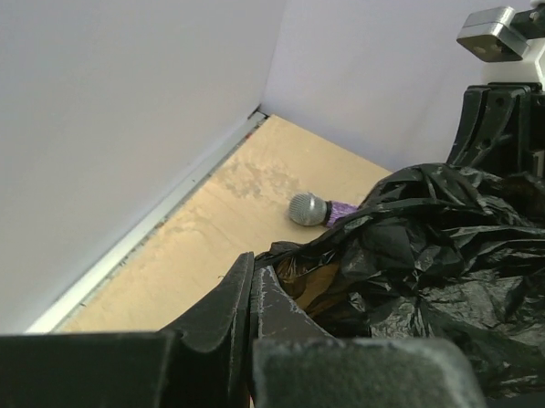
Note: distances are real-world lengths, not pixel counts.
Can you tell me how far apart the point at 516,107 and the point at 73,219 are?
43.0 cm

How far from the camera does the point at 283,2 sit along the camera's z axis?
24.51 inches

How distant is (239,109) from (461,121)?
446mm

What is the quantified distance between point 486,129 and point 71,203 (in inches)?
15.70

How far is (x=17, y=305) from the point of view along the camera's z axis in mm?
364

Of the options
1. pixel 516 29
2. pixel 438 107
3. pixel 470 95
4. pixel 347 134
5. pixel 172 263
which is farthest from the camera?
pixel 347 134

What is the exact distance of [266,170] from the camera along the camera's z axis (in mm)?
630

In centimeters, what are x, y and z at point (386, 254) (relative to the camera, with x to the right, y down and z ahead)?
(4.6, 2.0, 14.2)

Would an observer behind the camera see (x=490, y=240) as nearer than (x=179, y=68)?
Yes

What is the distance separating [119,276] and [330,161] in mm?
428

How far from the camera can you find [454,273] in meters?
0.144

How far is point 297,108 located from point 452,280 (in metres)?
0.654

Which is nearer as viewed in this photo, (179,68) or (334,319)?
(334,319)

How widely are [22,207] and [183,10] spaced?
258 millimetres

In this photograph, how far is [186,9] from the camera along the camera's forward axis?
1.277 ft

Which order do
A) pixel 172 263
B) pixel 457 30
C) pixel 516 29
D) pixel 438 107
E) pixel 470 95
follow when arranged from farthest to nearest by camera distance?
1. pixel 438 107
2. pixel 457 30
3. pixel 172 263
4. pixel 470 95
5. pixel 516 29

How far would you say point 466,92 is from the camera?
0.311 meters

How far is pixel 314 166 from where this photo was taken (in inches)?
26.30

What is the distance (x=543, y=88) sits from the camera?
27.6cm

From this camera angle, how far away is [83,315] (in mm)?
398

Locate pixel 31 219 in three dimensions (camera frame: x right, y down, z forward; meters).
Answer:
(-0.224, 0.014, 0.327)

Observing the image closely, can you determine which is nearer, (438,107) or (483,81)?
(483,81)

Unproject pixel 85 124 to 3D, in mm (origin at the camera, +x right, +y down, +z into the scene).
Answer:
(-177, -75, 334)
